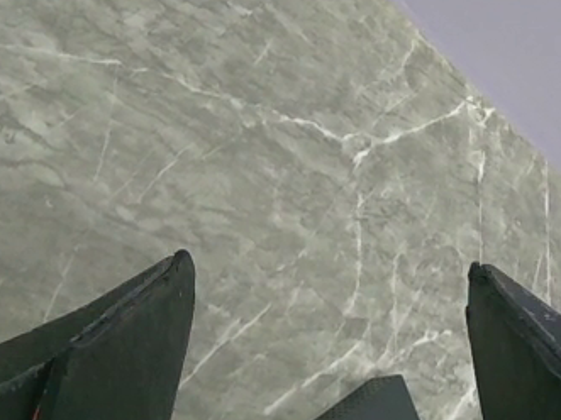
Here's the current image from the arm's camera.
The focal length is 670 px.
Prompt: the depth at point <490, 26>?
Response: ~20.4 inches.

Prompt: Check which of point <116, 95> and point <99, 305> is farther from the camera.
Response: Point <116, 95>.

Prompt: please estimate depth for point <412, 214>
Response: ~18.4 inches.

